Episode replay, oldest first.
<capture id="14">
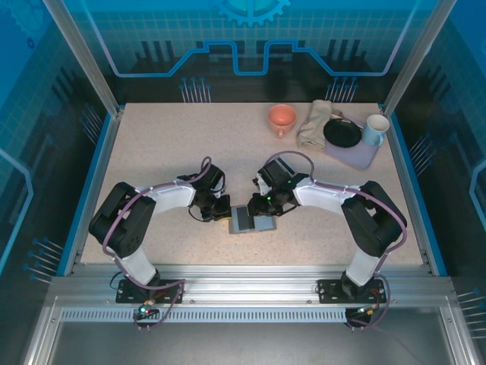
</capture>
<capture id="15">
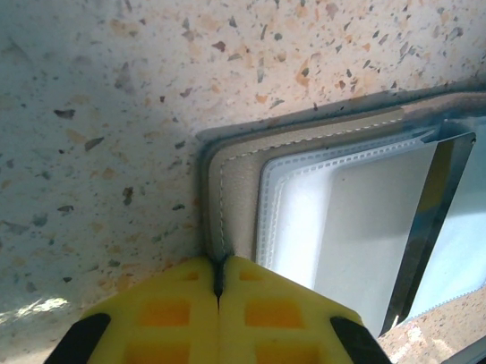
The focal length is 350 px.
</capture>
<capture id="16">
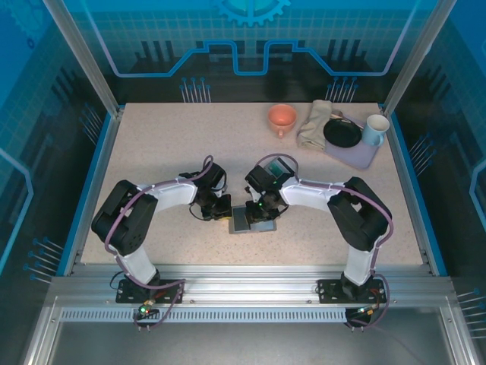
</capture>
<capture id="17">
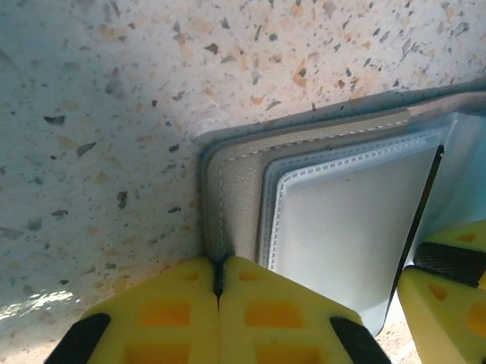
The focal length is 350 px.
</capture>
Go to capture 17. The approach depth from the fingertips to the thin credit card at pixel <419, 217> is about 1.2 in.
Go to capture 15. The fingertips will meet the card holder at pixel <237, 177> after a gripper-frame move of 0.2 in right, 1.2 in up and 0.0 in forward.
